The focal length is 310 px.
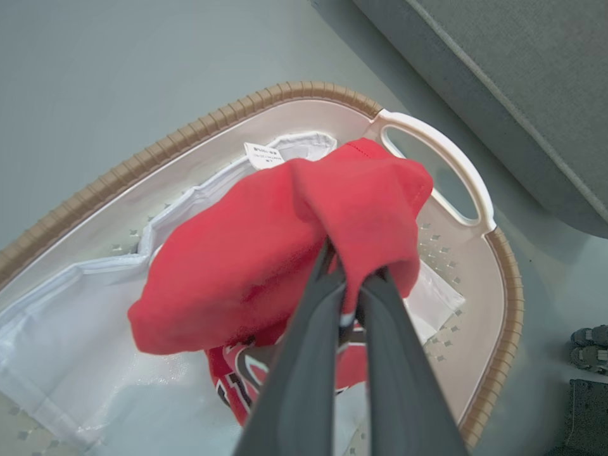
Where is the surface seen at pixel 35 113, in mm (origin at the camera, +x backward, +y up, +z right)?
(-310, 110, -255)

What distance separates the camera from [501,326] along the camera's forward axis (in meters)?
0.193

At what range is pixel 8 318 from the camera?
154mm

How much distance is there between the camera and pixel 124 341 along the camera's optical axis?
0.709 ft

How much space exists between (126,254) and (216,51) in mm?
283

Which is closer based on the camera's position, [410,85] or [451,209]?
[451,209]

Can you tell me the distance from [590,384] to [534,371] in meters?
0.058

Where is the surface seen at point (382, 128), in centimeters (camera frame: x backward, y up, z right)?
(-21.4, 7.1, 5.7)

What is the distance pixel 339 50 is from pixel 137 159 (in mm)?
344

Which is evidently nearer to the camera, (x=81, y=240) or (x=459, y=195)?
(x=81, y=240)

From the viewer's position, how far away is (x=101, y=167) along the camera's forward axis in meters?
0.311

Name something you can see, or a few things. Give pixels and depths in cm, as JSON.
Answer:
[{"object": "white liner", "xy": [63, 303], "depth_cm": 17.6}, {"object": "basket", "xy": [189, 137], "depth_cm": 17.7}]

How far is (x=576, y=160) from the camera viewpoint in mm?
270

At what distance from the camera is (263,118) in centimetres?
20.6

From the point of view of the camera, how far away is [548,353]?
1.175 feet

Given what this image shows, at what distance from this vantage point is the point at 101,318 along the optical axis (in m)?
0.198

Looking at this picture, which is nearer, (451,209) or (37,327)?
(37,327)

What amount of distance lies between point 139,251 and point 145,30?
296mm
